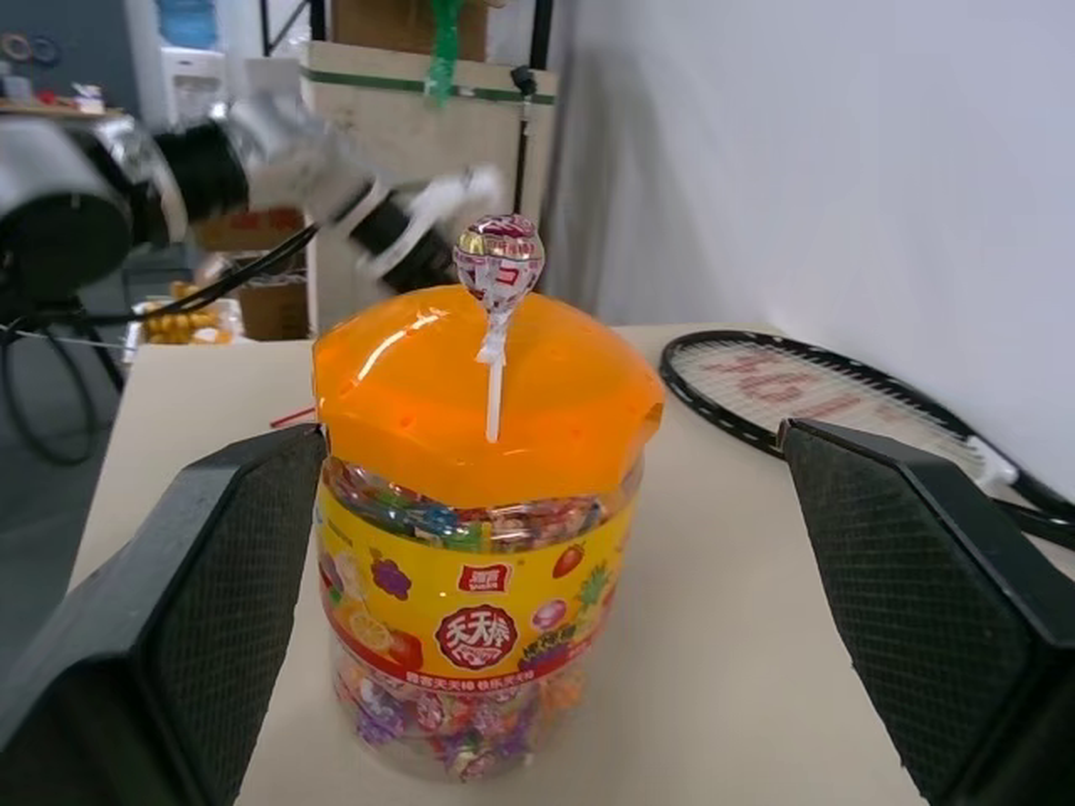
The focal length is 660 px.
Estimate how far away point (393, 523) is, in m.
0.24
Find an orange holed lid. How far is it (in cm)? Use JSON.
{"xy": [400, 382], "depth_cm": 23.2}
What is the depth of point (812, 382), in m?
0.76
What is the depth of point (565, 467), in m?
0.23
